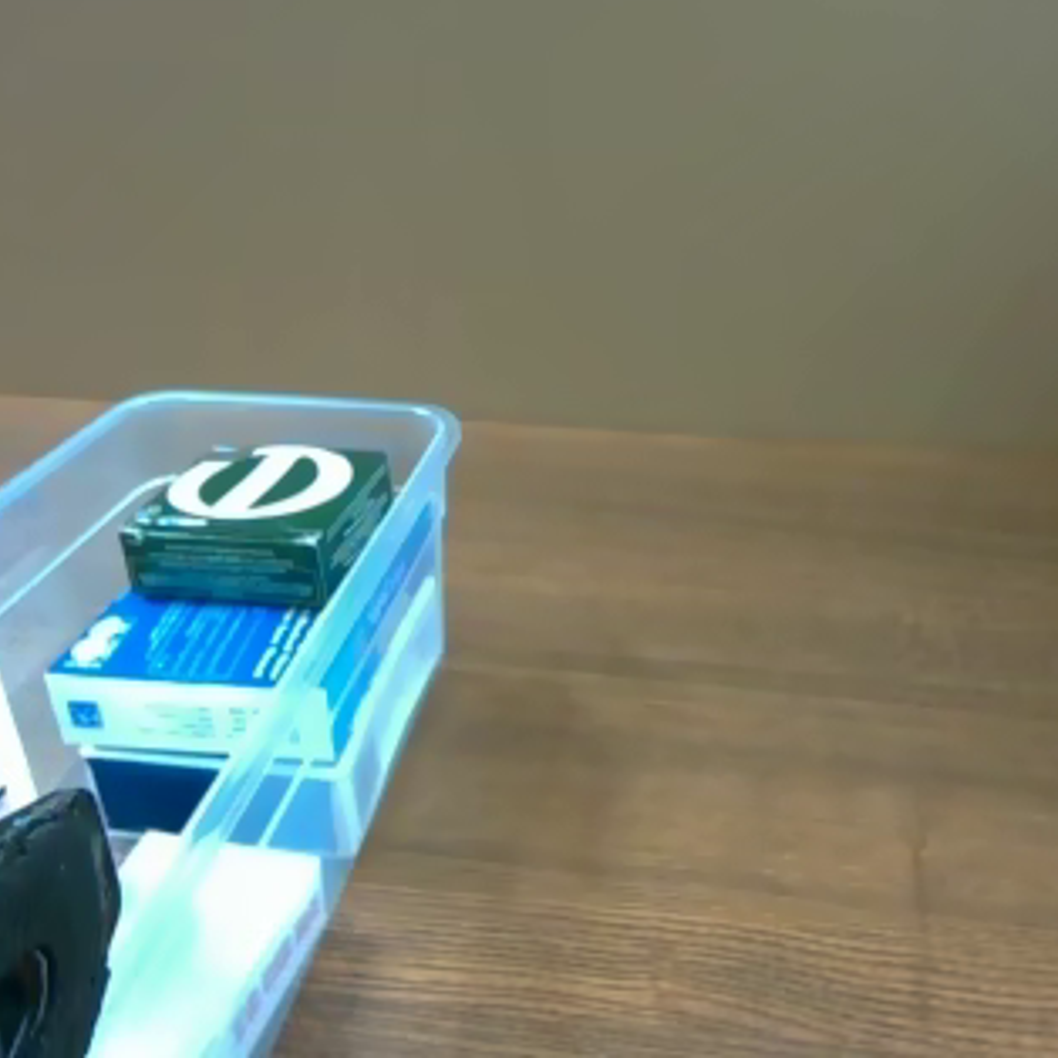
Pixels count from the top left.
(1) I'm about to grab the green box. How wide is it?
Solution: 7.2 centimetres
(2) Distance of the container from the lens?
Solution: 35.3 centimetres
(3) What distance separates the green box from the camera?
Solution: 32.0 centimetres
